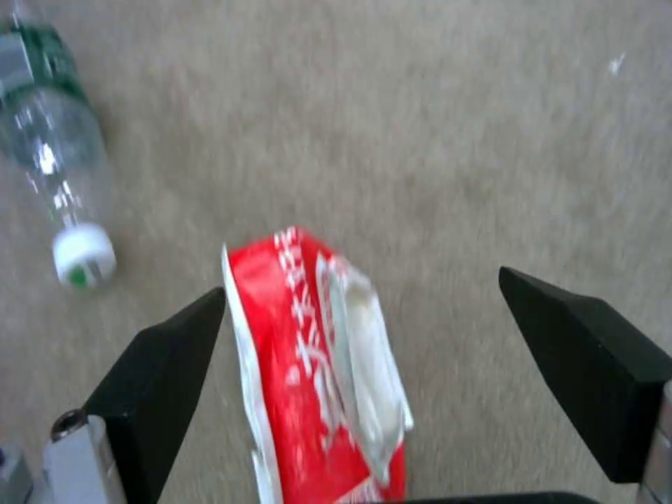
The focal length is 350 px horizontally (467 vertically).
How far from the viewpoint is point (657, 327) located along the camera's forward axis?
249mm

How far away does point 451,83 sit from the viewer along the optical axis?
33.3cm

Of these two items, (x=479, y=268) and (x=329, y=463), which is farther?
(x=479, y=268)

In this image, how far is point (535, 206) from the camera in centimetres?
28.3

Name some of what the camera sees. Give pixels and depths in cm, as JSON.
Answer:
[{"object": "bottle", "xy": [50, 154], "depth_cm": 23.5}, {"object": "packet", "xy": [318, 365], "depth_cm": 20.5}]

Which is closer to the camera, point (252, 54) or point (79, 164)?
point (79, 164)

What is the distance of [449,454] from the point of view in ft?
0.685

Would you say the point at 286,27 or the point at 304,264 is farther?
the point at 286,27

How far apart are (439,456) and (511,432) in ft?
0.161

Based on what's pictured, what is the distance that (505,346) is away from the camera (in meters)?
0.237

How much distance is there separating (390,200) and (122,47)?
27.4 centimetres

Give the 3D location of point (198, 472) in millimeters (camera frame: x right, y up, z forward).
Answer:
(-79, -97, 196)

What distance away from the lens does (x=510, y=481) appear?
20.5 centimetres

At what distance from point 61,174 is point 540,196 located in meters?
0.368

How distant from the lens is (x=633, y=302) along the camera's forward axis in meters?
0.256

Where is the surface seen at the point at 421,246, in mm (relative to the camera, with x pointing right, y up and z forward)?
(65, 1, 262)

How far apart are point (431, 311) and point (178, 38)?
302 millimetres

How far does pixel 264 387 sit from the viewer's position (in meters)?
0.203
